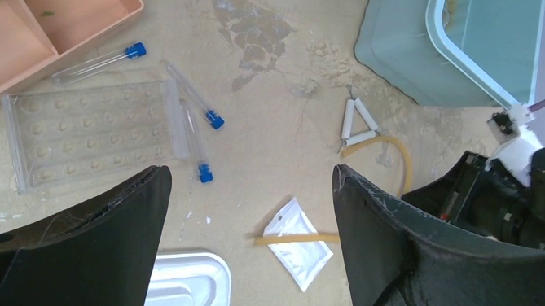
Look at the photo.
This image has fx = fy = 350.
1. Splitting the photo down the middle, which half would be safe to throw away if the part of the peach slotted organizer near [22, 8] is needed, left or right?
right
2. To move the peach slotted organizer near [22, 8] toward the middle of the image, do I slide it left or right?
right
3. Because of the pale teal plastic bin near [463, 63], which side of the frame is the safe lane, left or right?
left
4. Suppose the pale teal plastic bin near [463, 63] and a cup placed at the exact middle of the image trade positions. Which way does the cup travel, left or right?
right
